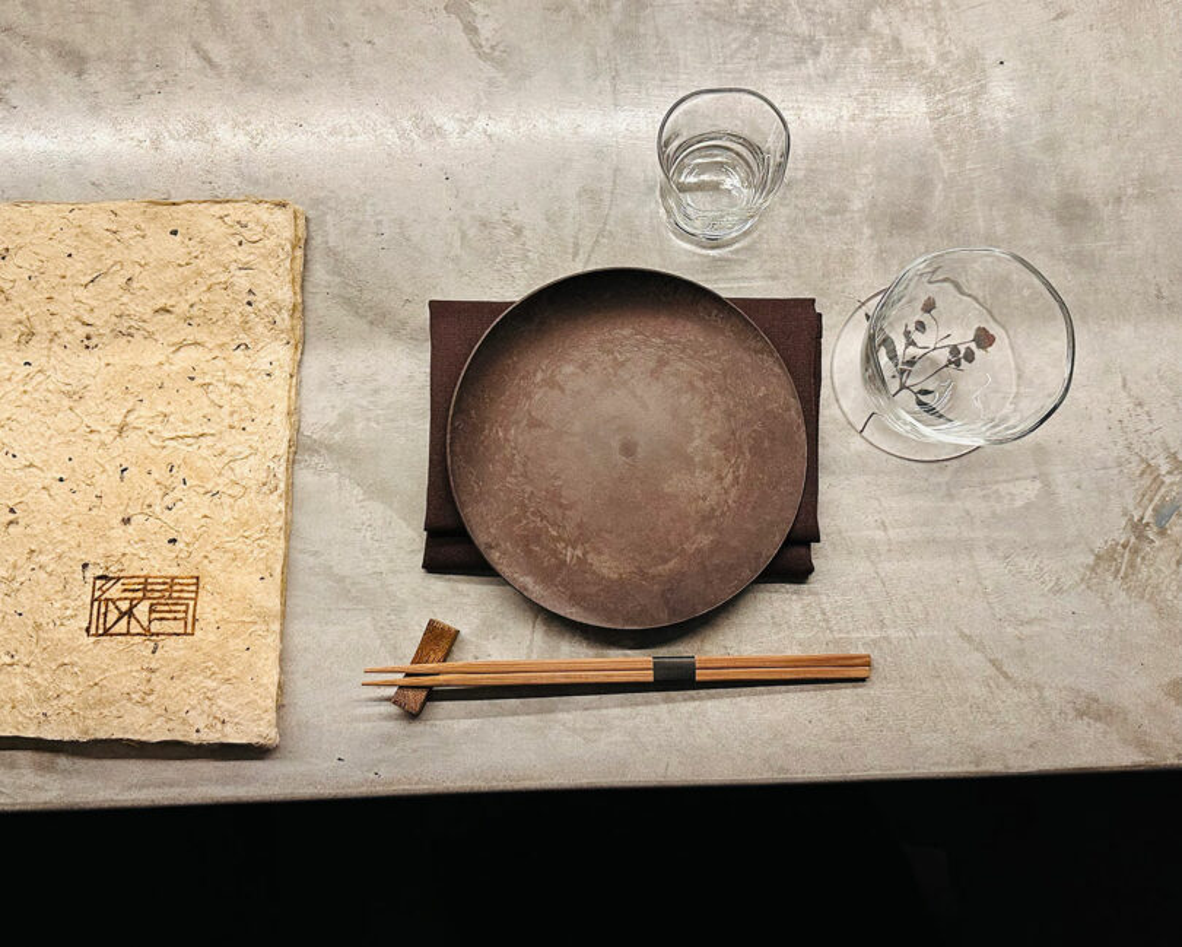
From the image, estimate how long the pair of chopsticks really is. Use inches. about 9.0 inches
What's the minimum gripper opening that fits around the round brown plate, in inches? about 6.5 inches
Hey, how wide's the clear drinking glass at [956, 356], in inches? about 3.6 inches
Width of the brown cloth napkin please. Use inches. about 7.1 inches
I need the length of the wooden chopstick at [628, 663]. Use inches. about 9.0 inches
